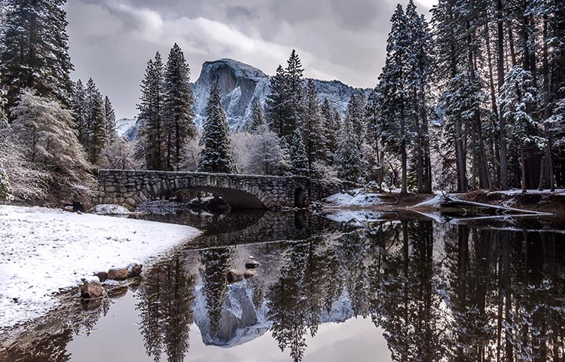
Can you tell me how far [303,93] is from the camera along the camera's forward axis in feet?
142

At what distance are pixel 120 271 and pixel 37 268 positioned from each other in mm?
1327

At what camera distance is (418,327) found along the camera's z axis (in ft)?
12.8

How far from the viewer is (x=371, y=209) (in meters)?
28.2

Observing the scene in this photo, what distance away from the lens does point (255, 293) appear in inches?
217

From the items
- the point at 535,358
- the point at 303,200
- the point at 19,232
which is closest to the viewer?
the point at 535,358

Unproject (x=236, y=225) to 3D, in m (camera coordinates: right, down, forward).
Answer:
(-2.53, 2.41, 17.64)

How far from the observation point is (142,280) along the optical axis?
612cm

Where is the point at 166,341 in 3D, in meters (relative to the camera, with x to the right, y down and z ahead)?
(-1.36, 1.87, 3.78)

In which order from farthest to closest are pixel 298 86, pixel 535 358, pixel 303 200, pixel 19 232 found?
pixel 298 86 → pixel 303 200 → pixel 19 232 → pixel 535 358

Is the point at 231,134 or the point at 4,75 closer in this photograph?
the point at 4,75

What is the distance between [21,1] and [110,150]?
23738 mm

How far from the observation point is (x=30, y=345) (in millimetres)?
3570

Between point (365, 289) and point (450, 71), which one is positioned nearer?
point (365, 289)

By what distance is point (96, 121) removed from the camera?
41.5 metres

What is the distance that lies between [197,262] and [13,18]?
21853 millimetres

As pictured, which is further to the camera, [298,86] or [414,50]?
[298,86]

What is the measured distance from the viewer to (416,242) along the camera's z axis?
10203mm

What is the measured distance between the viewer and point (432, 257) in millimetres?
7809

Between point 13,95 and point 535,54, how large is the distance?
1286 inches

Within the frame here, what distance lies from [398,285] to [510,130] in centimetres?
1852

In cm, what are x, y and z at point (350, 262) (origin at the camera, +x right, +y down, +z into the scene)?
(163, 195, 772)

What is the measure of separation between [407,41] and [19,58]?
28.4 metres
